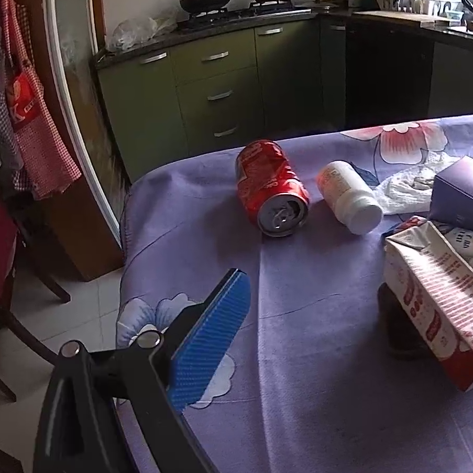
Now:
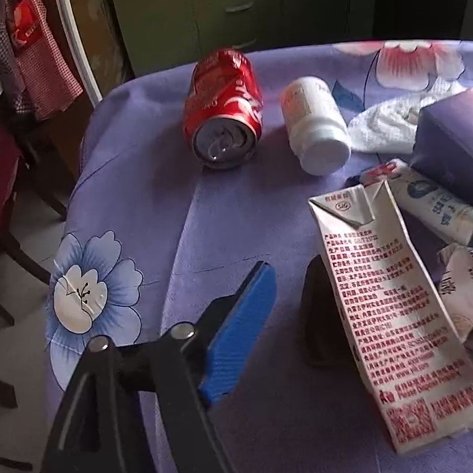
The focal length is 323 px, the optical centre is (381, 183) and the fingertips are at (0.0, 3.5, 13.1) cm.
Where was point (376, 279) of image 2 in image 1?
[441, 275]
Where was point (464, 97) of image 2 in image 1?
[461, 163]
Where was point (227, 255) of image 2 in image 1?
[303, 299]
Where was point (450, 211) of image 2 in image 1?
[468, 238]
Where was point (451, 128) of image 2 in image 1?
[456, 184]
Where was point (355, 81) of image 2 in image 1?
[366, 161]
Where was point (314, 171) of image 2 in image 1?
[358, 231]
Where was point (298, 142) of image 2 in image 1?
[345, 211]
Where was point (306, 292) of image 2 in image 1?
[382, 309]
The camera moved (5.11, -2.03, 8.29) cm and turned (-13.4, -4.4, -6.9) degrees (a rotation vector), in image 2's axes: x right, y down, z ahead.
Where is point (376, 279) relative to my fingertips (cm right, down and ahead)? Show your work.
In image 1: (441, 275)
Lens distortion: small
With the camera's turn undone = (441, 275) rotated by (13.4, 4.4, 6.9) degrees = (457, 206)
Shift in x = 457 - 376 = 81 px
Pixels from centre = 457 - 381 = 76 px
Depth = (focal length * move right - pixels from centre * move ahead) / shift = (323 * 5.11 - 76 * 8.29) / 81 = (1650.53 - 630.04) / 81 = 1020.49 / 81 = 12.6 cm
Right of the camera: about -0.2 cm
Down from the camera: about 3.9 cm
Offset = (right, down, depth) - fingertips = (-0.2, 3.9, 12.6) - (0.0, 3.5, 13.1) = (-0.2, 0.4, -0.5) cm
Would the fingertips close on that exact spot? yes
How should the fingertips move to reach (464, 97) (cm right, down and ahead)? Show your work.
In image 1: (461, 163)
Lens distortion: small
With the camera's turn undone = (461, 163) rotated by (13.4, 4.4, 6.9) degrees = (498, 96)
Shift in x = 498 - 464 = 34 px
Pixels from centre = 498 - 381 = 117 px
Depth = (focal length * move right - pixels from centre * move ahead) / shift = (323 * 5.11 - 117 * 8.29) / 34 = (1650.53 - 969.93) / 34 = 680.6 / 34 = 20.0 cm
Right of the camera: about 5.4 cm
Down from the camera: about -5.6 cm
Offset = (right, down, depth) - fingertips = (5.4, -5.6, 20.0) - (0.0, 3.5, 13.1) = (5.4, -9.1, 6.9) cm
Would the fingertips close on that exact spot? no
